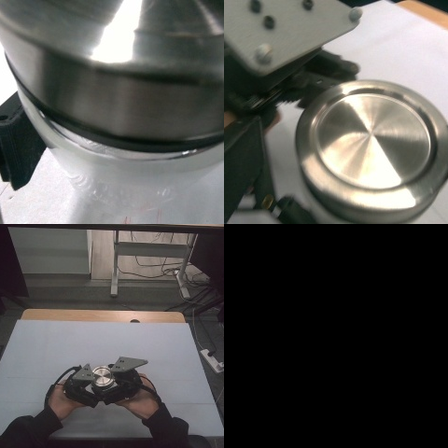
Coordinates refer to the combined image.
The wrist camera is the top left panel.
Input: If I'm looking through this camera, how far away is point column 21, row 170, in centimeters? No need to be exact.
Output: 8 centimeters
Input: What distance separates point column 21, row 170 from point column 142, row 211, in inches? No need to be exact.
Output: 4 inches
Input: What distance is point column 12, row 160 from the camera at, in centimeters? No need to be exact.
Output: 8 centimeters
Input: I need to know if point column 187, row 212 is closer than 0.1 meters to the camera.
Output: no
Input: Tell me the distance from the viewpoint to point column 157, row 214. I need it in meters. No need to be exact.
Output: 0.15 meters
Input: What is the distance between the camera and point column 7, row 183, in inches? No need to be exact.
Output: 6 inches
